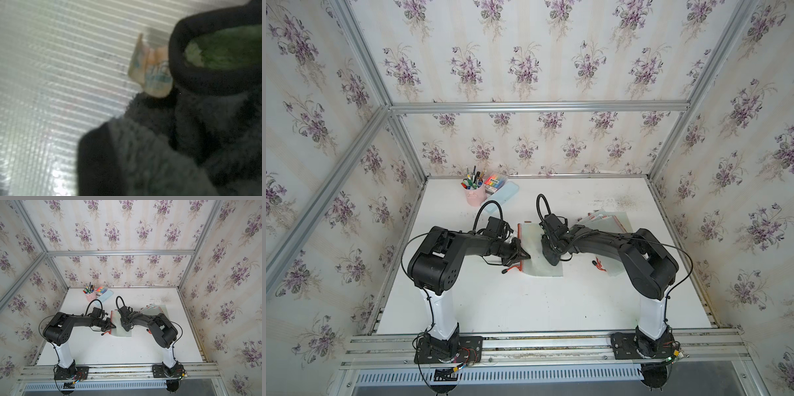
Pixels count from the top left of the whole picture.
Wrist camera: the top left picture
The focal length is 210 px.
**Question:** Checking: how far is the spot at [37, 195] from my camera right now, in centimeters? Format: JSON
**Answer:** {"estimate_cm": 12.2}

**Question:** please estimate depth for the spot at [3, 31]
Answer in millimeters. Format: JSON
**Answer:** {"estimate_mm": 118}

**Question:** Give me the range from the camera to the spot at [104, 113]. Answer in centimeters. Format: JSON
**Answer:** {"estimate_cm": 11.0}

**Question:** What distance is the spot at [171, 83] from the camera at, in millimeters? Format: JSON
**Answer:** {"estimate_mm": 96}

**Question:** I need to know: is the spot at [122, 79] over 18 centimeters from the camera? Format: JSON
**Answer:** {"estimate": false}

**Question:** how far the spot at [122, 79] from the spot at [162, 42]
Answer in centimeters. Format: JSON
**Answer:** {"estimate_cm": 2.6}

